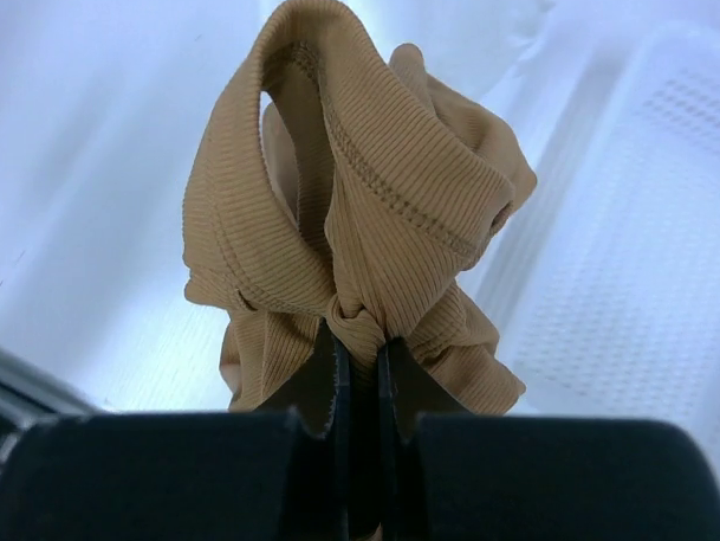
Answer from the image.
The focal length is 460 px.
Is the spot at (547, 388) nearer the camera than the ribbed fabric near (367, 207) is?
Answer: no
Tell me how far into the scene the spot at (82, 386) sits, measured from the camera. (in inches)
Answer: The depth is 16.0 in.
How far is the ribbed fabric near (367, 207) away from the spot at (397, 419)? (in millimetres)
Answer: approx 53 mm
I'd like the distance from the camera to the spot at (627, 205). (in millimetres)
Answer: I'd say 440 mm.
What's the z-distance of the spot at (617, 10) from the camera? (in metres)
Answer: 0.476 m or so.
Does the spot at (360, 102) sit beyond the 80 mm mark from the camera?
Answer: yes
